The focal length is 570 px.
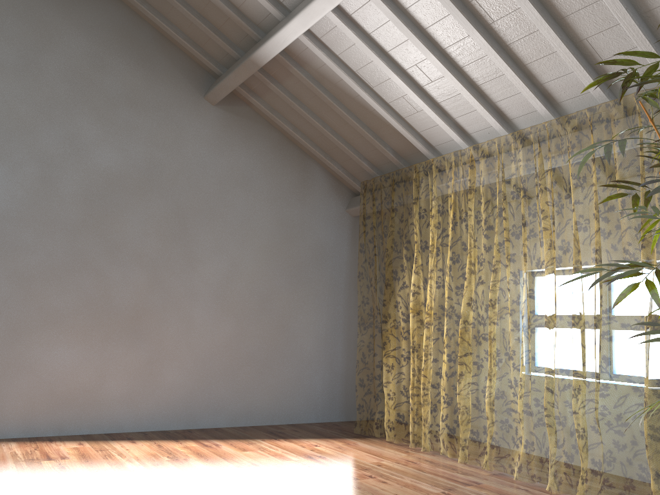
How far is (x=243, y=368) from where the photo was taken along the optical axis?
5731 millimetres

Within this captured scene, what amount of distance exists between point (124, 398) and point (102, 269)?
1.17 m

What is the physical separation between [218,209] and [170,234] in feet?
1.85

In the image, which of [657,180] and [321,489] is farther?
[321,489]

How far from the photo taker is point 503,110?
4488 millimetres

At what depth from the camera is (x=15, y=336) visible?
4.68 metres

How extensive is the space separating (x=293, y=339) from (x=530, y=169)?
8626 mm

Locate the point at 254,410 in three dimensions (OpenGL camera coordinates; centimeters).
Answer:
(-76, -164, -575)

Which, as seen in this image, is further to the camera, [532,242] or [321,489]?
[532,242]

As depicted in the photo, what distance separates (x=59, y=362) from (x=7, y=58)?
8.57ft

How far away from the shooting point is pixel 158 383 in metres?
5.26

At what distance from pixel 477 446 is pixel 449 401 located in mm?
1323

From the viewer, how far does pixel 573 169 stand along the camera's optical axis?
461 inches

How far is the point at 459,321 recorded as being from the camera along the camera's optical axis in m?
14.2

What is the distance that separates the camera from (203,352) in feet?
18.1

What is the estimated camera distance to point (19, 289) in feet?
15.5

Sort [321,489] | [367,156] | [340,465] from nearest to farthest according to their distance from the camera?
[321,489] → [340,465] → [367,156]

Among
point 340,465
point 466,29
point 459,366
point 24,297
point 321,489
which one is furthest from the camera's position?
point 459,366

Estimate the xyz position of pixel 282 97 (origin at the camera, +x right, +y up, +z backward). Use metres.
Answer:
(-0.46, 1.45, -5.52)

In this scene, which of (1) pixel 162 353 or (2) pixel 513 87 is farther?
(1) pixel 162 353

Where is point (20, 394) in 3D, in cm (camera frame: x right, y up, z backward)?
(-252, -120, -466)

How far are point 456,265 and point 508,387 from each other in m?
3.39

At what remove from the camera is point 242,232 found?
5867mm
